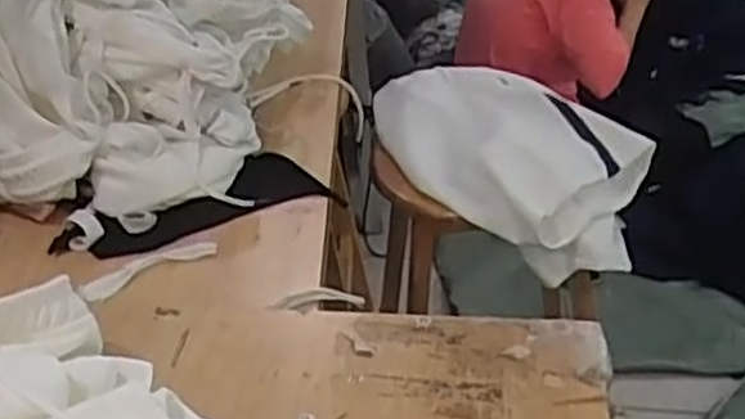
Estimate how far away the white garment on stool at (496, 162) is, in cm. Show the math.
Opposite edges: (373, 100), (625, 225)
Actual size across the line of sight ≈ 37.0 cm
Apparent size = √((625 − 373)² + (225 − 100)²) = 281 px
Focal length ≈ 910 px
Depth = focal length × actual size / apparent size = 910 × 37.0 / 281 = 119.8 cm
